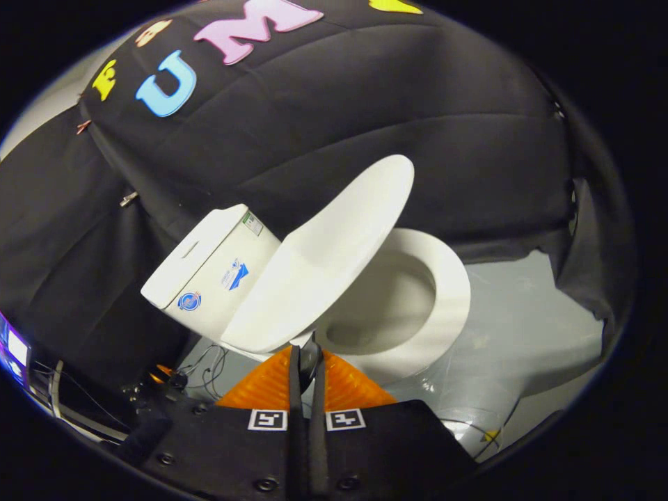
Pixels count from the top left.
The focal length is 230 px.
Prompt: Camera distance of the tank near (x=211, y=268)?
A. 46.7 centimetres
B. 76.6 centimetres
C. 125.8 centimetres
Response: A

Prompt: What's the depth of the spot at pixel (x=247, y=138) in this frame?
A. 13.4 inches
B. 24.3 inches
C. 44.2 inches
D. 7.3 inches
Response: B

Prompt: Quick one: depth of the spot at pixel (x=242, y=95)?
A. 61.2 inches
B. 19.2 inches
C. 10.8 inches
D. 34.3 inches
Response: B

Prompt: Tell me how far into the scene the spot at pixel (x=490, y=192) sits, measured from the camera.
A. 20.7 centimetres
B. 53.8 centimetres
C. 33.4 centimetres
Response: B

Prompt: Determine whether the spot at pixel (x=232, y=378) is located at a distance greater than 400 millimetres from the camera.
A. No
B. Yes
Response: B

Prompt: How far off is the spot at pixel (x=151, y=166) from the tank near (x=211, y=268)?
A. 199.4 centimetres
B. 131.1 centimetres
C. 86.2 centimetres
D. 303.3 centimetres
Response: C

